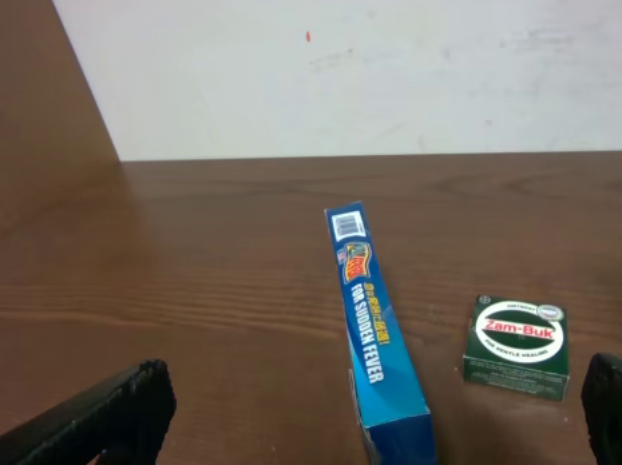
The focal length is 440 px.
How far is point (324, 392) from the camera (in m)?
0.288
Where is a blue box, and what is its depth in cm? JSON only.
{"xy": [377, 338], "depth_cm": 18.6}
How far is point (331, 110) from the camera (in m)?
0.590
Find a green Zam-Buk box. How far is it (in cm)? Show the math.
Location: (515, 345)
Endpoints: (467, 335), (568, 355)
Apparent span = √((568 − 467)² + (355 − 335)²) = 103 px
True span ≈ 6.2 cm
Distance = focal length × true span / apparent span = 440 × 6.2 / 103 = 26.5 cm
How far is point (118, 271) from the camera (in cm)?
43.2
